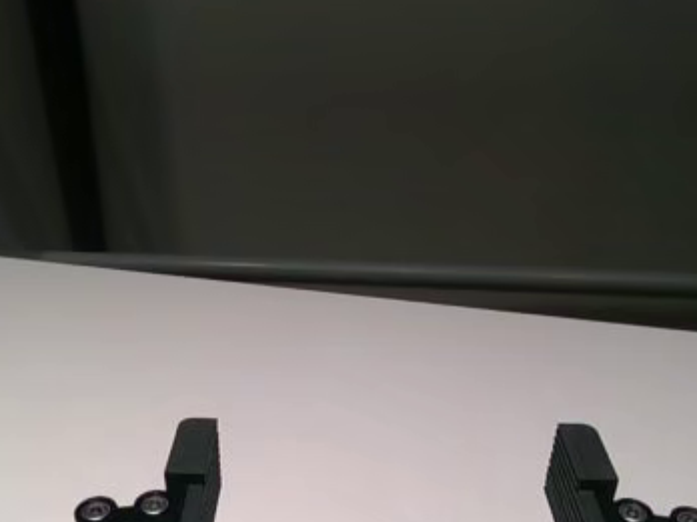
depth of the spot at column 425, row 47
0.864 m.
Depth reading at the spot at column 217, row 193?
0.963 m.
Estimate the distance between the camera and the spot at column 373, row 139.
0.912 m.
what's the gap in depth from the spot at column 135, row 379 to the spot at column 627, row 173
0.506 m.
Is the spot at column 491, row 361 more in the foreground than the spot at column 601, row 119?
Yes.
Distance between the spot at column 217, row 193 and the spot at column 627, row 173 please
0.473 m.
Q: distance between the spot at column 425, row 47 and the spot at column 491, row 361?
0.534 m.
